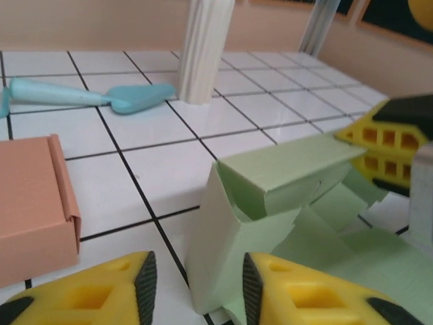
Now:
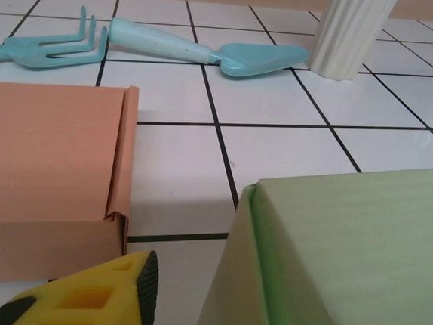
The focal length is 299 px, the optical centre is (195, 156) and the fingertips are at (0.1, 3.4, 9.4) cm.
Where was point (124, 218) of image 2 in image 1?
[77, 219]
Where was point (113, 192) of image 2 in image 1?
[65, 205]
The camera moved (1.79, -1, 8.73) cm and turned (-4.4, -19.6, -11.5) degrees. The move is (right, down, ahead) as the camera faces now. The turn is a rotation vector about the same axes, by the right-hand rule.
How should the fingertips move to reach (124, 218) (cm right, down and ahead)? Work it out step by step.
Match in image 1: (77, 219)
Lens distortion: small
Corrected for the turn = (77, 219) rotated by (4.4, 19.6, 11.5) degrees = (178, 179)
Shift in x = 178 - 124 = 54 px
Pixels from centre = 178 - 195 = -17 px
Depth = (focal length * move right - pixels from centre * move ahead) / shift = (299 * 1.79 - (-17) * 8.73) / 54 = (535.21 - (-148.41)) / 54 = 683.62 / 54 = 12.7 cm
Right of the camera = (x - centre x) * depth / focal length = (124 - 195) * 12.7 / 299 = -3.0 cm
Down from the camera = (y - centre y) * depth / focal length = (218 - 156) * 12.7 / 299 = 2.6 cm
Offset = (right, down, depth) - fingertips = (-3.0, 2.6, 12.7) - (0.1, 3.4, 9.4) = (-3.1, -0.8, 3.3) cm
Is that point where the fingertips would close? no
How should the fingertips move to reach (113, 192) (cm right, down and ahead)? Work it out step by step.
Match in image 1: (65, 205)
Lens distortion: small
Corrected for the turn = (65, 205) rotated by (4.4, 19.6, 11.5) degrees = (170, 164)
Shift in x = 170 - 113 = 57 px
Pixels from centre = 170 - 195 = -25 px
Depth = (focal length * move right - pixels from centre * move ahead) / shift = (299 * 1.79 - (-25) * 8.73) / 57 = (535.21 - (-218.25)) / 57 = 753.46 / 57 = 13.2 cm
Right of the camera = (x - centre x) * depth / focal length = (113 - 195) * 13.2 / 299 = -3.6 cm
Down from the camera = (y - centre y) * depth / focal length = (192 - 156) * 13.2 / 299 = 1.6 cm
Offset = (right, down, depth) - fingertips = (-3.6, 1.6, 13.2) - (0.1, 3.4, 9.4) = (-3.7, -1.8, 3.8) cm
Is that point where the fingertips would close? no
